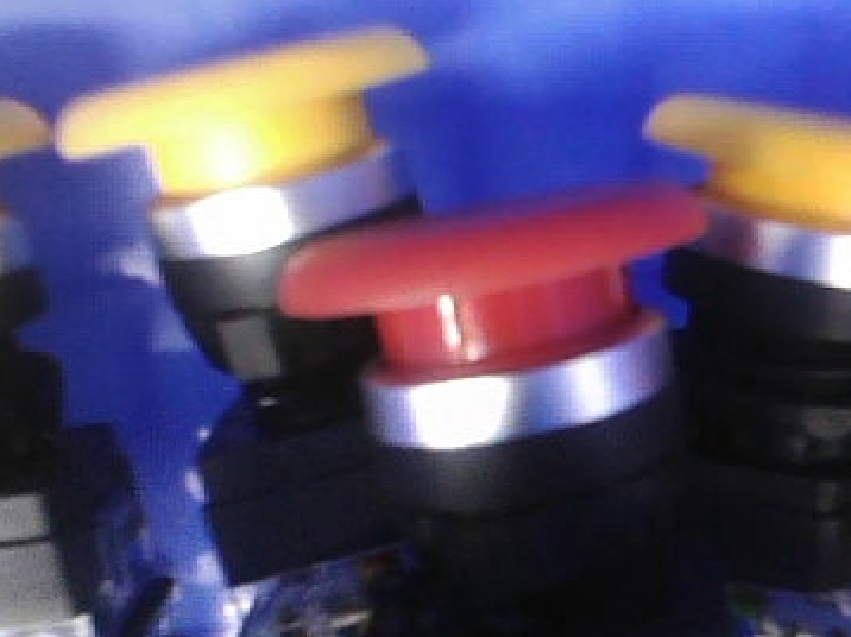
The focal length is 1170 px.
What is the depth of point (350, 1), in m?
0.147
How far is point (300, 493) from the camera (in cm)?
11.6
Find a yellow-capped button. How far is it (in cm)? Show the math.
Position in the image: (276, 112)
Endpoints: (233, 57), (261, 182)
Apparent size = sqrt((261 - 233)^2 + (182 - 57)^2) = 128 px
Real size: about 1.1 cm
Depth = focal length * real size / apparent size = 1170 * 1.1 / 128 = 10.1 cm
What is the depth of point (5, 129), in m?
0.114
